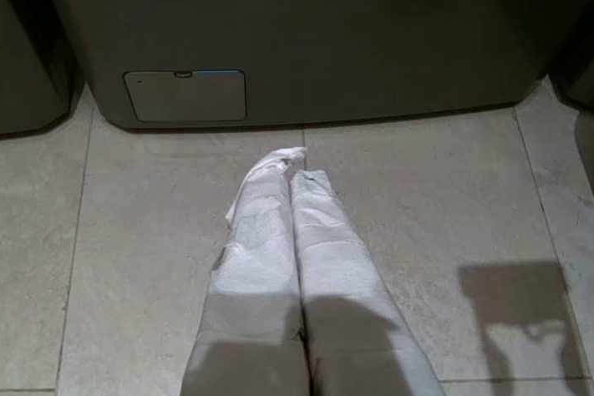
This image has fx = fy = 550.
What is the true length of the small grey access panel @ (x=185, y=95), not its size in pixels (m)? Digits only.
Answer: 0.161
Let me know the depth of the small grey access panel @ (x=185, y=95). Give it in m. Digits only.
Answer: 0.754
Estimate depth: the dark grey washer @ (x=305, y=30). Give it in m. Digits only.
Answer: 0.651
